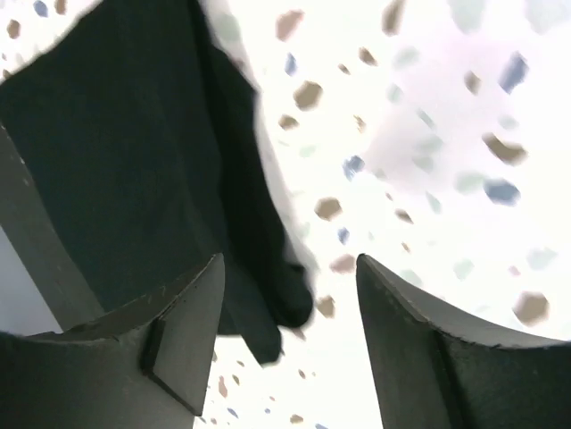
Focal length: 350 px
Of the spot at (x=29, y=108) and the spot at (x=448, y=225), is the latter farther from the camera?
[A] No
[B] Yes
A
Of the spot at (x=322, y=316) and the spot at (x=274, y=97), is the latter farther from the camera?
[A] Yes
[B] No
B
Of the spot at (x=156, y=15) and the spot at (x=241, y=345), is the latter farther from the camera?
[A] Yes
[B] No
A
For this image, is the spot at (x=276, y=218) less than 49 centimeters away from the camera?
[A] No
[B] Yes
B
